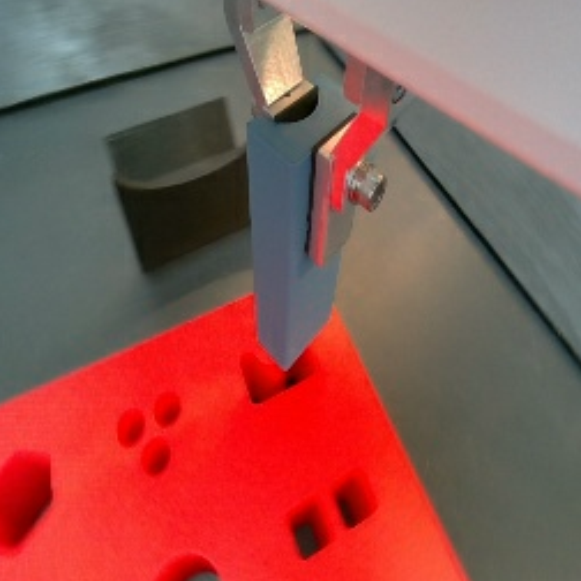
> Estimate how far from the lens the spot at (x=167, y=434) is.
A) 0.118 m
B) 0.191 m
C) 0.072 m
B) 0.191 m
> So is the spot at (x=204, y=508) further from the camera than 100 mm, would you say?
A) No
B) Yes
B) Yes
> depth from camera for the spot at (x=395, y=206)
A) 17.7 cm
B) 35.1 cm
B) 35.1 cm
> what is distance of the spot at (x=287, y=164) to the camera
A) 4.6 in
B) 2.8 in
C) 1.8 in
A) 4.6 in
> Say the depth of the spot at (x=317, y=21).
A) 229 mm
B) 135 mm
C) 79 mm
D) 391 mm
C) 79 mm
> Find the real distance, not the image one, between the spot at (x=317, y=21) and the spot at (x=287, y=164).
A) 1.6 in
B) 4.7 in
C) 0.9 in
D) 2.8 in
A) 1.6 in
